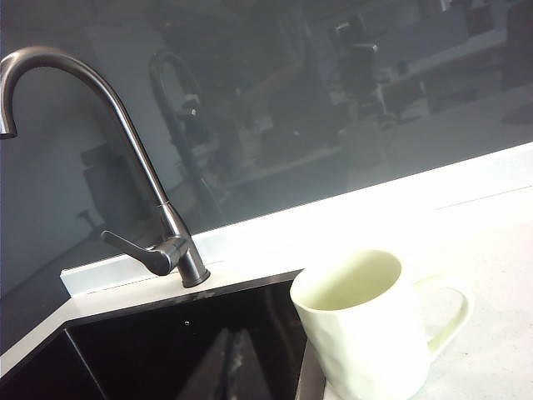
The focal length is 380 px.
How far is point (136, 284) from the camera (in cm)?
72.9
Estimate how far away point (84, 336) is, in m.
0.614
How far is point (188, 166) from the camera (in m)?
0.651
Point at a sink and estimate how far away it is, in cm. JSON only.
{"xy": [167, 342], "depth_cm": 56.5}
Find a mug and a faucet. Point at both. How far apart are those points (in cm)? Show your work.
Mug: pixel (366, 321), depth ~ 25.4 cm
Faucet: pixel (175, 224), depth ~ 60.5 cm
Difference across the image ~ 22.1 cm
Depth difference = 60.5 - 25.4 = 35.1 cm
Total distance = sqrt(difference across the image**2 + depth difference**2) = sqrt(22.1**2 + 35.1**2) = 41.5 cm
